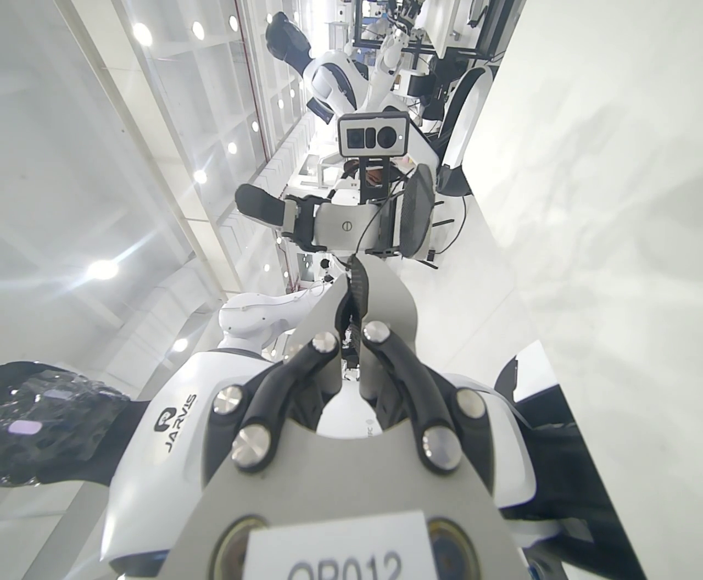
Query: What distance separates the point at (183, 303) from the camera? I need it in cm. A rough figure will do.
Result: 439
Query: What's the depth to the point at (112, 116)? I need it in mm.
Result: 2950
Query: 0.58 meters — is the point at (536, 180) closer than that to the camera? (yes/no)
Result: yes
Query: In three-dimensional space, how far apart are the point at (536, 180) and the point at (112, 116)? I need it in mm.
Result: 4538
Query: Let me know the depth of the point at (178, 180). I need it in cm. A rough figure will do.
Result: 371
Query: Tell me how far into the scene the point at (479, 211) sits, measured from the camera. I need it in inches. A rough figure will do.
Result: 72
